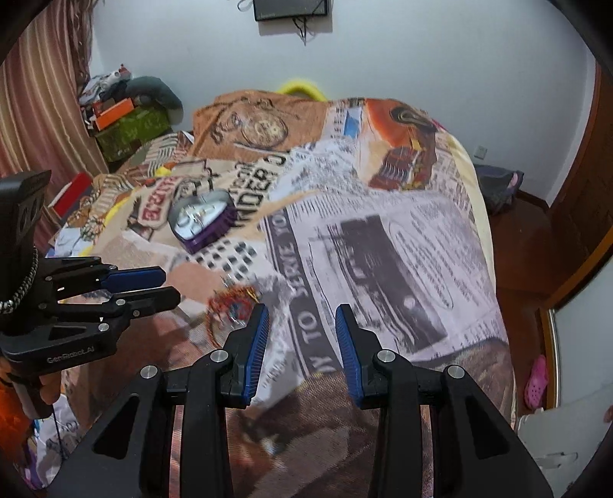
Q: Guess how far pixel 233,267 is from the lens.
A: 23.4 cm
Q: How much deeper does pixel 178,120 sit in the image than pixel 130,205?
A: 108.1 cm
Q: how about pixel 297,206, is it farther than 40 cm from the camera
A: No
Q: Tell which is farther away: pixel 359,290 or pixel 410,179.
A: Pixel 410,179
